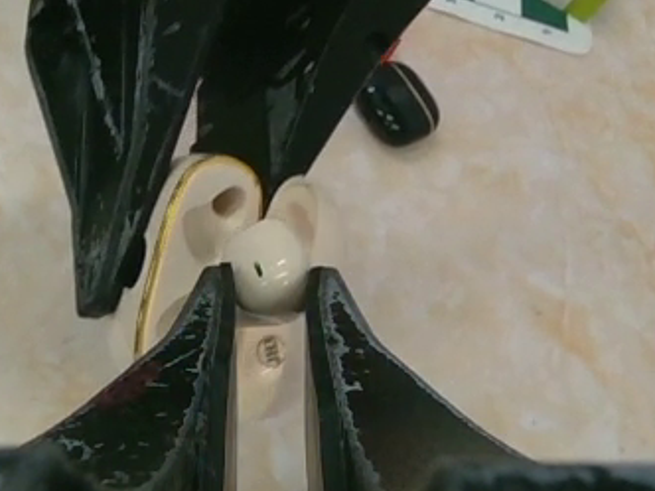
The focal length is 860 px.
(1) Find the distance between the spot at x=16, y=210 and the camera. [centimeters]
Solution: Maybe 42.4 cm.
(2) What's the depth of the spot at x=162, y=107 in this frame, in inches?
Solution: It's about 7.0 in away.
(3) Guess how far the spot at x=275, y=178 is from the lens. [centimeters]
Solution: It's 19.7 cm away.
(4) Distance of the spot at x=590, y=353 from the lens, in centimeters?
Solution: 50.3 cm.
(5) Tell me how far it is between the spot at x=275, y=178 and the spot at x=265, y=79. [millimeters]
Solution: It's about 27 mm.
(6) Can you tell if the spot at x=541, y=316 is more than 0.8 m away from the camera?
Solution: no
